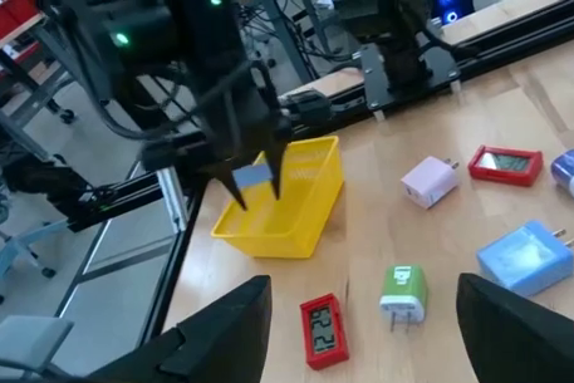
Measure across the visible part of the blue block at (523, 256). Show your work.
Actual size ≈ 4.9 cm
Edge pixels: (510, 232), (542, 289)
Size in the image = √((542 − 510)² + (289 − 232)²) = 65 px
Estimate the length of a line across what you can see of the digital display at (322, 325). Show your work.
Actual size ≈ 4.1 cm
Edge pixels: (320, 307), (325, 351)
Size in the image = √((325 − 320)² + (351 − 307)²) = 44 px
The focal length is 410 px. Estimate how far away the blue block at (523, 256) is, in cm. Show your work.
Distance = focal length × actual size ÷ size in the image = 410 × 4.9 ÷ 65 = 30.9 cm
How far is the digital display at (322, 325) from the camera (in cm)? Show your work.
Distance = focal length × actual size ÷ size in the image = 410 × 4.1 ÷ 44 = 38.2 cm
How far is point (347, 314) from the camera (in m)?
0.379
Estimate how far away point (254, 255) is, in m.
0.477
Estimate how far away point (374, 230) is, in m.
0.435
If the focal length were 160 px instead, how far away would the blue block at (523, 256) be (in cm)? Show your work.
Distance = focal length × actual size ÷ size in the image = 160 × 4.9 ÷ 65 = 12.1 cm
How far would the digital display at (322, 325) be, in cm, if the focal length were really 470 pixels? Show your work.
Distance = focal length × actual size ÷ size in the image = 470 × 4.1 ÷ 44 = 43.8 cm
